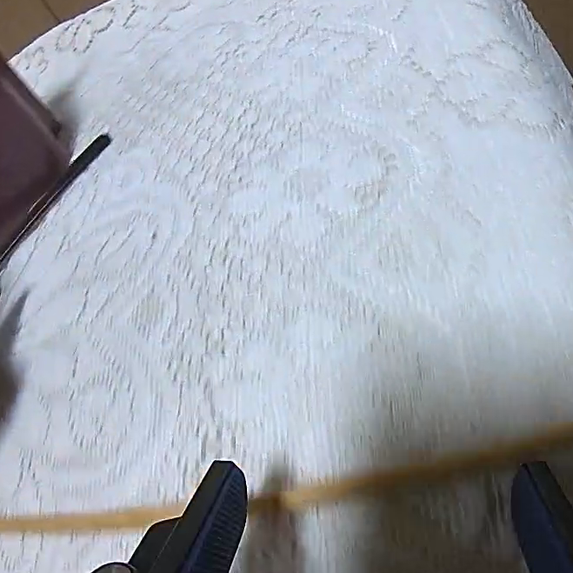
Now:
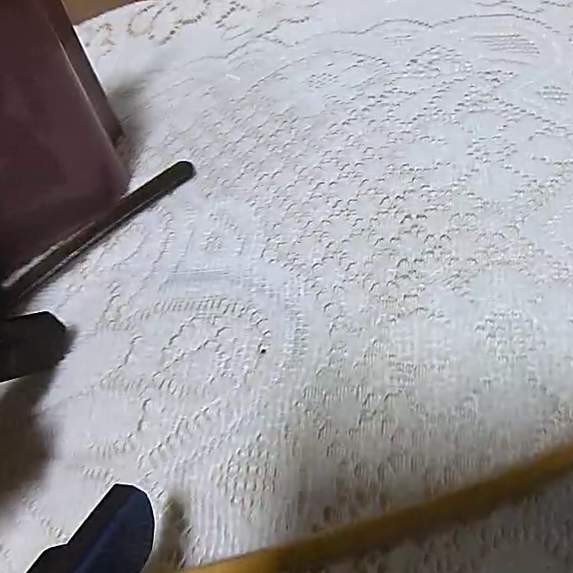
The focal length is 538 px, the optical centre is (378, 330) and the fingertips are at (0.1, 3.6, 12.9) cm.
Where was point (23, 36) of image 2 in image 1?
out of view
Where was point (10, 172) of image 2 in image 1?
out of view
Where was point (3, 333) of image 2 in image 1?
out of view
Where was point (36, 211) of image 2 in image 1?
[1, 200]
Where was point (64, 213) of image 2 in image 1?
[22, 196]
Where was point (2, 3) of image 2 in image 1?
out of view
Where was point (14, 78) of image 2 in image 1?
out of view
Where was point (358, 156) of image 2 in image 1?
[216, 95]
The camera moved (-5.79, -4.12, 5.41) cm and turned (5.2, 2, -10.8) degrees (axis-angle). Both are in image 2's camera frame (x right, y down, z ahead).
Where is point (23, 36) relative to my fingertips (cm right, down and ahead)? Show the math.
Match in image 1: out of view, so can't triangulate
Depth by eye ≈ 12.8 cm
Right of the camera ≈ -11.7 cm
Down from the camera ≈ -9.7 cm
From the fingertips = (right, down, depth) - fingertips = (-11.7, -9.7, 12.8) - (0.1, 3.6, 12.9) = (-11.8, -13.3, -0.1) cm
Between the fingers? no
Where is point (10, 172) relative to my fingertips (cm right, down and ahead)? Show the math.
Match in image 1: out of view, so can't triangulate
Depth by eye ≈ 15.8 cm
Right of the camera ≈ -13.6 cm
Down from the camera ≈ -5.8 cm
From the fingertips = (right, down, depth) - fingertips = (-13.6, -5.8, 15.8) - (0.1, 3.6, 12.9) = (-13.7, -9.4, 2.9) cm
Between the fingers? no
